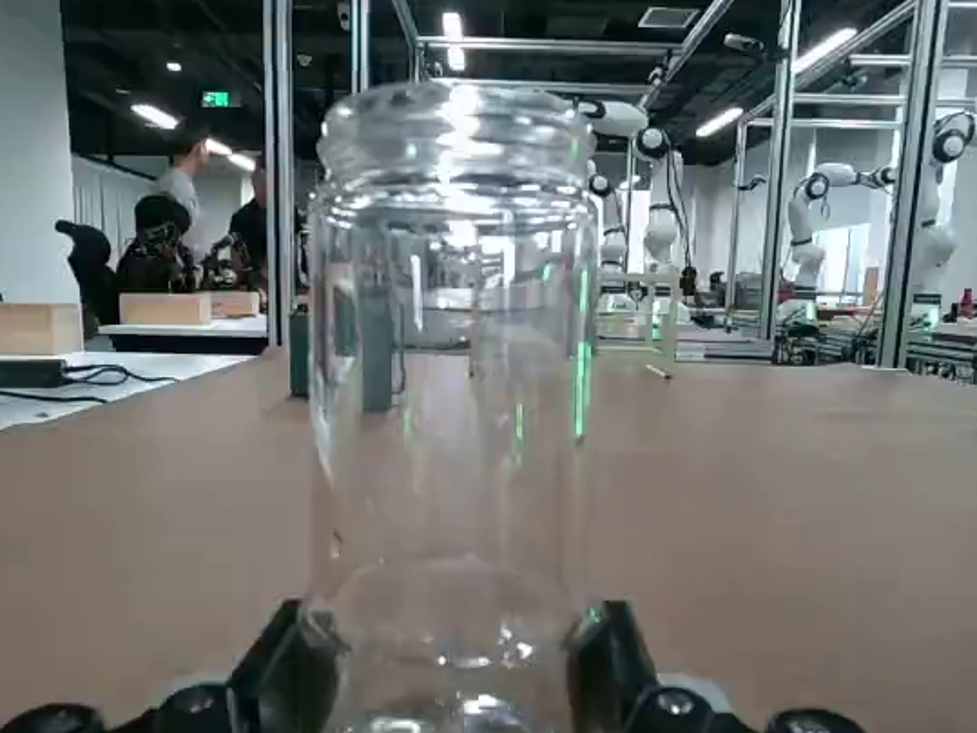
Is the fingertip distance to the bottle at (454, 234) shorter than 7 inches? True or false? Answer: True.
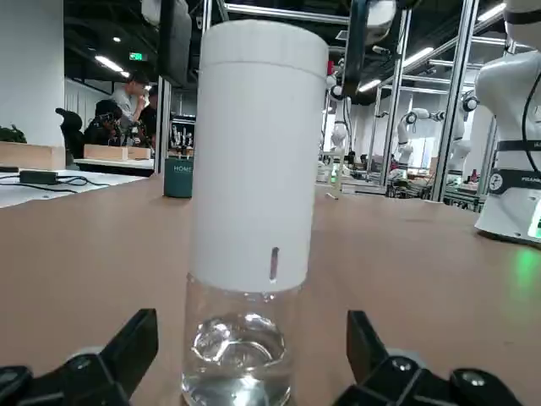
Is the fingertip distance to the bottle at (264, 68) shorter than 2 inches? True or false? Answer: False.
